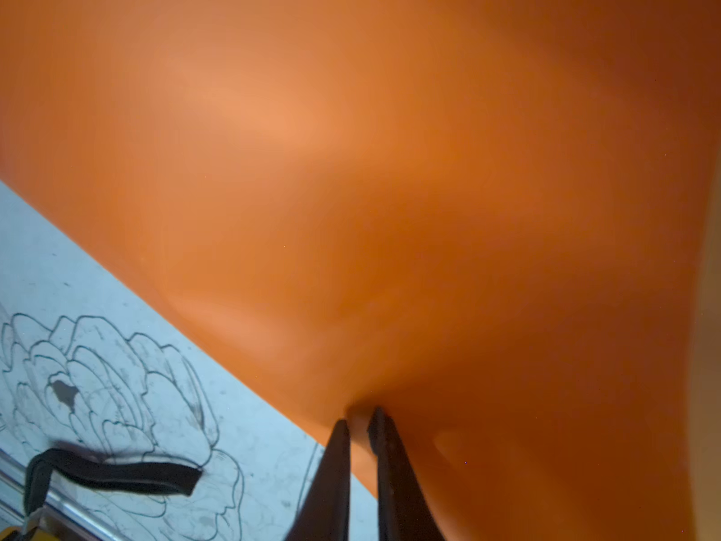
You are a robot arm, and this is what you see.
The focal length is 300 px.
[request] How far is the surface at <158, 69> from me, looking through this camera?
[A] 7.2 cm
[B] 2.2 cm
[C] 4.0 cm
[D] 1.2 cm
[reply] A
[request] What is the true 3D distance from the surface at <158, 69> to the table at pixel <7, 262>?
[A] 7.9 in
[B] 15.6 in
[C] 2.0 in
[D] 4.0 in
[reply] D
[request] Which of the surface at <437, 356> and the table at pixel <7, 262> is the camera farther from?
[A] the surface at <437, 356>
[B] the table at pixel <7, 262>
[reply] B
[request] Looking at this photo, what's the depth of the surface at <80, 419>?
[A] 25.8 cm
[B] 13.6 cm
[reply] B
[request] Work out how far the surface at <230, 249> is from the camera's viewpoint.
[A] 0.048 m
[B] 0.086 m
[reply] B
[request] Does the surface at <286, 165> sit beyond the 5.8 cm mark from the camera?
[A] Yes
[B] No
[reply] A
